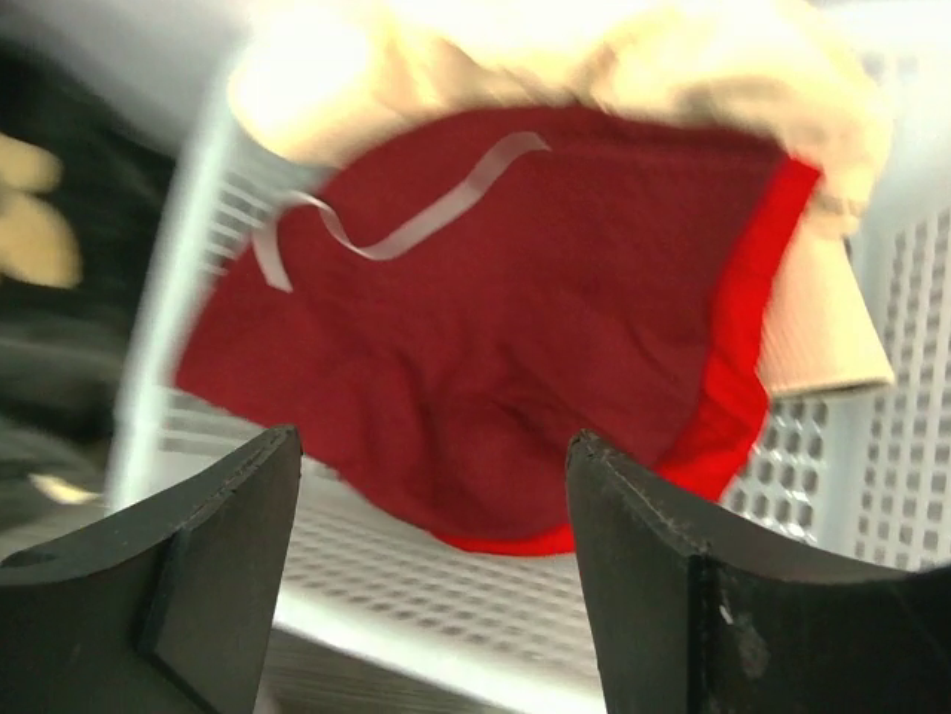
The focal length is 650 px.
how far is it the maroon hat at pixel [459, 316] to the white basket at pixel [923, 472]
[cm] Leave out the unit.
20.0
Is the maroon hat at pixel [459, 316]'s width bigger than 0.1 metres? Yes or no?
Yes.
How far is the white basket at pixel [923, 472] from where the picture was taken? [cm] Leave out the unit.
23.9
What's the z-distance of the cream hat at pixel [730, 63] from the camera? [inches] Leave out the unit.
8.6
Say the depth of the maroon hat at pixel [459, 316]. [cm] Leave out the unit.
31.7
